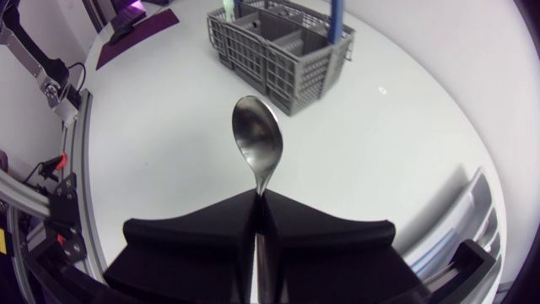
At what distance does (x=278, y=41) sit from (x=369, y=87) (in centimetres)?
22.4

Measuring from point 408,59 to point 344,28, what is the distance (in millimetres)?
340

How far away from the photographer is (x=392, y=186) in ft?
0.792

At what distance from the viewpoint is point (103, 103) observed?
13.99 inches

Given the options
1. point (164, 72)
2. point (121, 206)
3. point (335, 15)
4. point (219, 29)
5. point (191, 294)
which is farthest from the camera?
point (164, 72)

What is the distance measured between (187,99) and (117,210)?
0.783 ft

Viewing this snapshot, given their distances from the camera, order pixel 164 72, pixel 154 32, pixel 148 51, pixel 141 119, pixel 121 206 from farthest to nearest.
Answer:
pixel 154 32 → pixel 148 51 → pixel 164 72 → pixel 141 119 → pixel 121 206

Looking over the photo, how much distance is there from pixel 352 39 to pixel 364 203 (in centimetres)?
24.8

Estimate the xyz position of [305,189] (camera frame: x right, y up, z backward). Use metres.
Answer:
(0.059, -0.064, -0.249)

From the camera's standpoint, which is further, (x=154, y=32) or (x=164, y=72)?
(x=154, y=32)

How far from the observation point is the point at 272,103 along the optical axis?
32.1 centimetres

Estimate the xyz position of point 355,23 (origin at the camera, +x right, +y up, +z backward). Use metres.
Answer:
(0.309, 0.395, -0.492)

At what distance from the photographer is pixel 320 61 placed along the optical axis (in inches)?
9.11

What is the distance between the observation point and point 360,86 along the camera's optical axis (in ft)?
1.118

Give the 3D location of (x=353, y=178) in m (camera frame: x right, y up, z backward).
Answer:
(0.131, -0.052, -0.252)

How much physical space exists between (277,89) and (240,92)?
86mm

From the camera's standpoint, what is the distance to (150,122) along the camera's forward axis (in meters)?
0.314

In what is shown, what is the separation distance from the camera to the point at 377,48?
41.8 cm

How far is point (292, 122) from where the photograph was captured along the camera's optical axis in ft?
0.990

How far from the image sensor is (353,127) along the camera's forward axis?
0.295 m

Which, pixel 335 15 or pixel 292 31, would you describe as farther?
pixel 292 31

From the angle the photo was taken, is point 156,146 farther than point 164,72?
No

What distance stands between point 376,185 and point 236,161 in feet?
0.694
